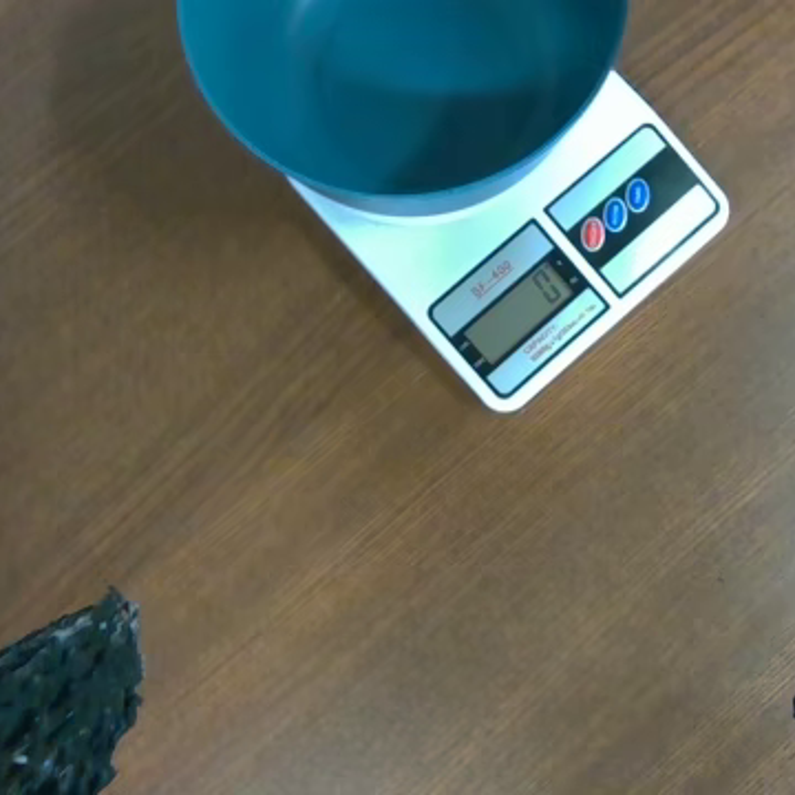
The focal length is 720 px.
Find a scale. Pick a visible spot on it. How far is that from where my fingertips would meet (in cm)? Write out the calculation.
Where the fingertips would meet: pixel (475, 652), depth: about 9.5 cm
Scale: pixel (517, 272), depth: about 33.5 cm
Forward = object depth - fingertip depth = 33.5 - 9.5 = 24.0 cm
Right of the fingertips: about 1.7 cm
Down from the fingertips: about -9.2 cm
Total distance = sqrt(forward^2 + right^2 + down^2) = sqrt(24.0^2 + 1.7^2 + (-9.2)^2) = 25.8 cm
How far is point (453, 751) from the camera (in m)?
0.33
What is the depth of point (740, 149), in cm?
36.3
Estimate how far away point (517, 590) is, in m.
0.34
